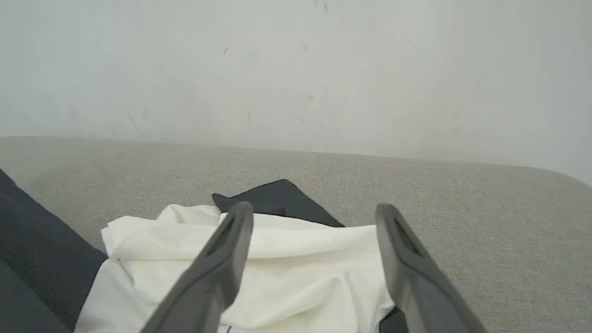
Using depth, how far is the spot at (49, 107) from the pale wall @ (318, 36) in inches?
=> 24.6 inches
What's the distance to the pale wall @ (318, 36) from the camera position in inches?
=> 21.3 inches
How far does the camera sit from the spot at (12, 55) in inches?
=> 26.7 inches
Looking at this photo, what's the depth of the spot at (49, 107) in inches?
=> 28.9 inches
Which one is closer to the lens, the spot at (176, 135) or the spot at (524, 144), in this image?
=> the spot at (524, 144)
